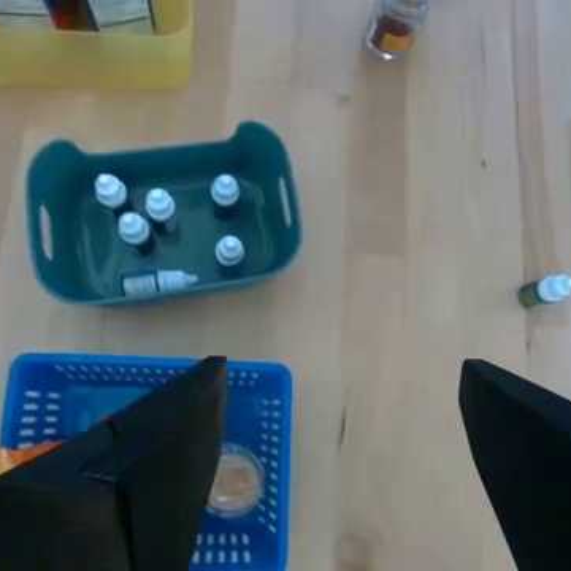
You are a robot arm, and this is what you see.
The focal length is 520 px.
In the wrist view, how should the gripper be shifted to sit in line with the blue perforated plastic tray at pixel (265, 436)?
left by 2.9 centimeters, down by 13.8 centimeters
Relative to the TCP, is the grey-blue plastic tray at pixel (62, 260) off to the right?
no
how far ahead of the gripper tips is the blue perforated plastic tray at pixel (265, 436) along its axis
17.2 centimeters
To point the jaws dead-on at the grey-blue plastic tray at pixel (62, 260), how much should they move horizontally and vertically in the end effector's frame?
left by 15.6 centimeters, down by 3.6 centimeters
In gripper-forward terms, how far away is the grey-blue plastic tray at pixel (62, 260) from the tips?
20.9 centimeters
